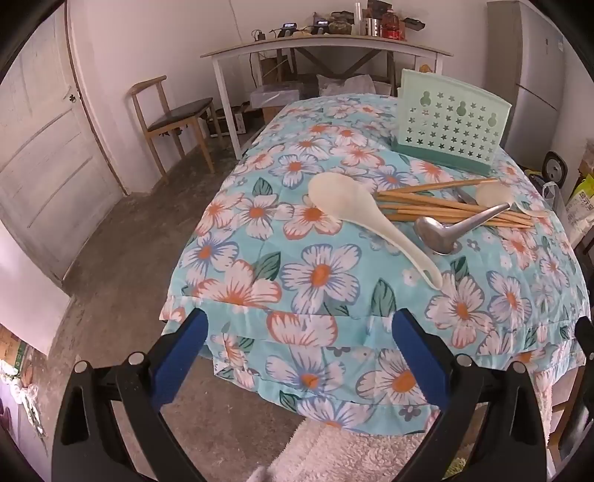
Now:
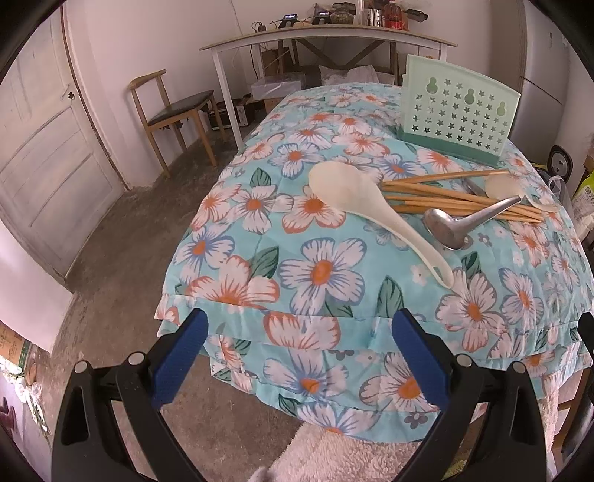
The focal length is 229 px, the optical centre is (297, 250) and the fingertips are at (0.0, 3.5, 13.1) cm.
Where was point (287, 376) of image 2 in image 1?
[288, 372]
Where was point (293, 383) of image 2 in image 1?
[294, 379]
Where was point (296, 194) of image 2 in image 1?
[296, 203]
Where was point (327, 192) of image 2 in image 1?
[325, 201]
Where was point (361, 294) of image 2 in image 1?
[357, 295]
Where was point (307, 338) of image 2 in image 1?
[307, 335]
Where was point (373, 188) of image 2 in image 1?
[368, 198]
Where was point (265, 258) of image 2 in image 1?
[268, 262]
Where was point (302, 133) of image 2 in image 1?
[302, 144]
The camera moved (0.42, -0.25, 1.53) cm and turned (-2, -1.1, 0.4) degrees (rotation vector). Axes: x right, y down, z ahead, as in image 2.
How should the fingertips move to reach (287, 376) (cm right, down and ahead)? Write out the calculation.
Same point in image 1: (288, 372)
Lens distortion: noticeable, but triangulation still works here
Without the rotation = (288, 372) rotated by (2, 1.1, -0.4) degrees = (293, 362)
Parallax in y = 362 - 376 = -14 px
Pixels from centre = 362 - 250 = 112 px
Depth = (focal length × move down - pixels from centre × move ahead) / parallax = (229 × (-0.25) - 112 × 1.53) / (-14) = (-57.25 - 171.36) / (-14) = -228.61 / (-14) = 16.3 cm
Right of the camera ≈ -0.8 cm
Down from the camera ≈ 10.1 cm
Offset = (right, down, depth) - fingertips = (-0.8, 10.1, 16.3) - (0.0, 3.5, 13.1) = (-0.8, 6.6, 3.2) cm
If I closed now, would that point be between the fingertips? no
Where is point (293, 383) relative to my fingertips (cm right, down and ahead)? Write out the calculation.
Same point in image 1: (294, 379)
Lens distortion: too large to triangulate
Depth ≈ 15.5 cm
Right of the camera ≈ -0.3 cm
Down from the camera ≈ 10.4 cm
Offset = (right, down, depth) - fingertips = (-0.3, 10.4, 15.5) - (0.0, 3.5, 13.1) = (-0.3, 6.9, 2.4) cm
If I closed now, would that point be between the fingertips? no
